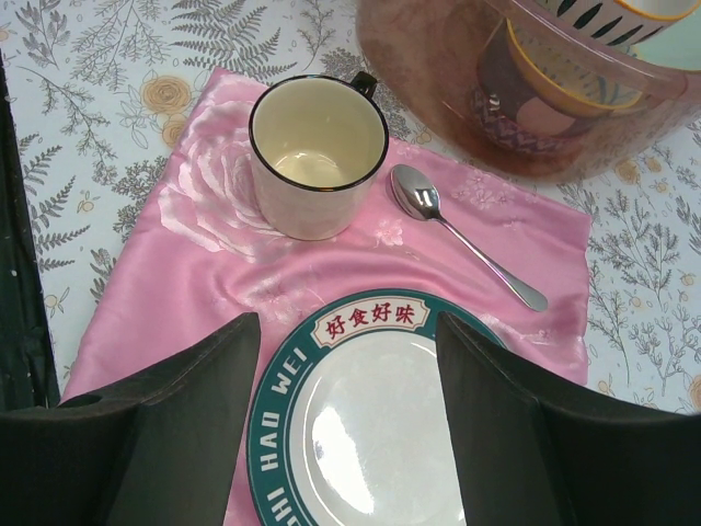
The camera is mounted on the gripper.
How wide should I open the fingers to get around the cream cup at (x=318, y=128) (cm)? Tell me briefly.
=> About 8 centimetres across.
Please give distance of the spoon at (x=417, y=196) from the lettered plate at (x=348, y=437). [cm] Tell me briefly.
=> roughly 19 centimetres
